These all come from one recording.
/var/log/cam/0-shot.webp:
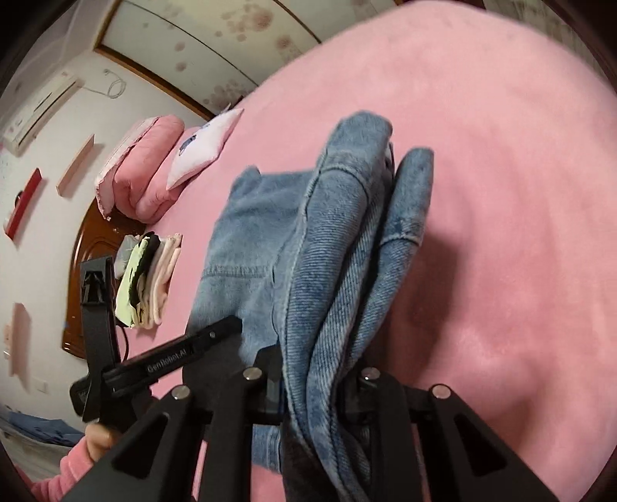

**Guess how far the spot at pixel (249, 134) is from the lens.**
65.9cm.

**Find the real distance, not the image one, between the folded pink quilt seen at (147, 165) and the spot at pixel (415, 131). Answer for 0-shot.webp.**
128.3cm.

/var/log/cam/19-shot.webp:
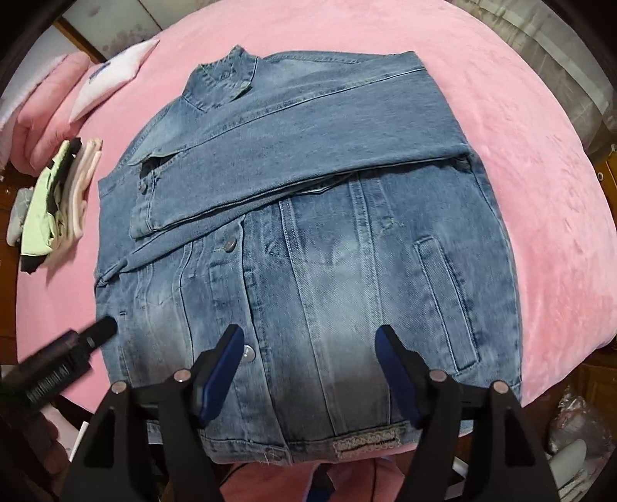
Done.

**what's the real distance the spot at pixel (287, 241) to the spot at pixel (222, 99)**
23.2cm.

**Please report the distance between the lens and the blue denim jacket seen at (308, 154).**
19.3cm.

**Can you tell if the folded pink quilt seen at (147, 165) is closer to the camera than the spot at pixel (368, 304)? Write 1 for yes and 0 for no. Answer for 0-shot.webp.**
0

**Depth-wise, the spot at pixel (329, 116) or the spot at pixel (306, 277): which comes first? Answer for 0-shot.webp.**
The spot at pixel (306, 277).

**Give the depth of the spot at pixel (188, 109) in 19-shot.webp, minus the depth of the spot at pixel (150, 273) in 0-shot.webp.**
-28.8cm.

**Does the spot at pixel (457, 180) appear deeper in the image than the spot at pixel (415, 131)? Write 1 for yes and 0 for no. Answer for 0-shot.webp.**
0

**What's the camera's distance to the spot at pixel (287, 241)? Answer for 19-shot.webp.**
20.1cm.

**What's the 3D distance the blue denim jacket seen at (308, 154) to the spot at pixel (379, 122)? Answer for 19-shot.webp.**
9.1cm.

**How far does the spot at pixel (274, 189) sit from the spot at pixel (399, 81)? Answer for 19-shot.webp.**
20.7cm.

